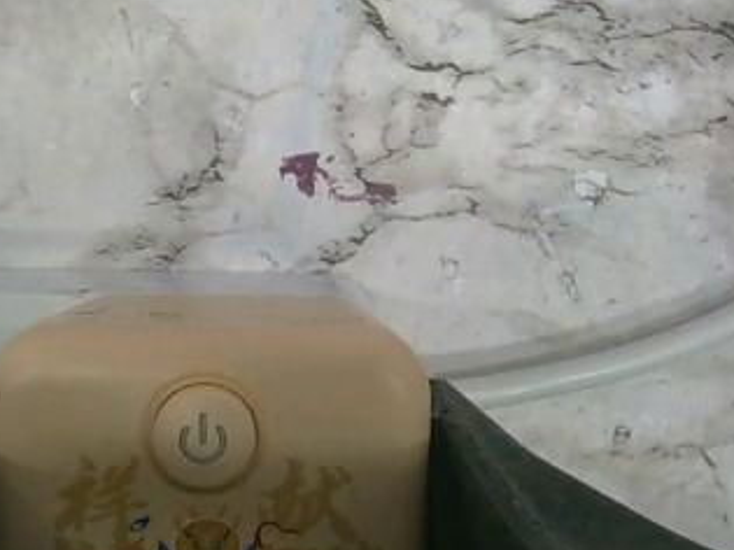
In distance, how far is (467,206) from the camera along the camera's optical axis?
201 mm

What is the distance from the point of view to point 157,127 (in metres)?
0.191

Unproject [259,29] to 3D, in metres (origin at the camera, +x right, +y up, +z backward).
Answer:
(-0.023, 0.052, -0.191)

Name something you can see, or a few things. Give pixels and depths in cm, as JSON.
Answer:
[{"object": "beige cube plug", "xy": [206, 525], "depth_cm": 11.0}]

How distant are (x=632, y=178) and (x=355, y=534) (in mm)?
121

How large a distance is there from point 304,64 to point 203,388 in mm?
102

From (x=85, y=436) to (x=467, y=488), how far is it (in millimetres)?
46

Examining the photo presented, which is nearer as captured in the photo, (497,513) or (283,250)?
(497,513)

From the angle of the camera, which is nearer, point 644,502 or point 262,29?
point 262,29

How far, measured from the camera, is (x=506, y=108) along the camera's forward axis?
0.199 m

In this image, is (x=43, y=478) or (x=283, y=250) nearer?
(x=43, y=478)

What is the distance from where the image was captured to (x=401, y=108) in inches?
7.74

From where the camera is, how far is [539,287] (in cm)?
20.5

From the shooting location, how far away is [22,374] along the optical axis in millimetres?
109

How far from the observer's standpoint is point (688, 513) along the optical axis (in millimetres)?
216

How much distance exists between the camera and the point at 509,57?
198mm

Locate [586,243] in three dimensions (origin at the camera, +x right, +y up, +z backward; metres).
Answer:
(0.047, 0.007, -0.205)

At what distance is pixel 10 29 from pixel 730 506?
192mm
